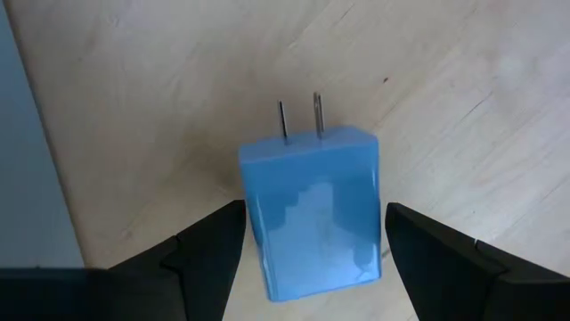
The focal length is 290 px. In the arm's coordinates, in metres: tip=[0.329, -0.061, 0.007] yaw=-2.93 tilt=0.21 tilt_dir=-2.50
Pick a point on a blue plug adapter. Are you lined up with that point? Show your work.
Blue plug adapter: at (311, 209)
Going straight down, the gripper lands at: (314, 213)
Gap right in the image ≈ -0.005 m
Gap up in the image ≈ 0.008 m
Image right, in the arm's axes = (cos(yaw), sin(yaw)) = (cos(-2.93), sin(-2.93)) = (-0.978, -0.210)
Image up, in the arm's axes = (-sin(yaw), cos(yaw)) = (0.210, -0.978)
Move = gap right · image right + gap up · image up = -0.005 · (-0.978, -0.210) + 0.008 · (0.210, -0.978) = (0.007, -0.007) m
New position = tip + move = (0.329, -0.061) + (0.007, -0.007) = (0.336, -0.068) m
Length of the move = √(0.007² + (-0.007)²) = 0.010 m
Lined up (within 0.02 m)? 0.010 < 0.02, so yes
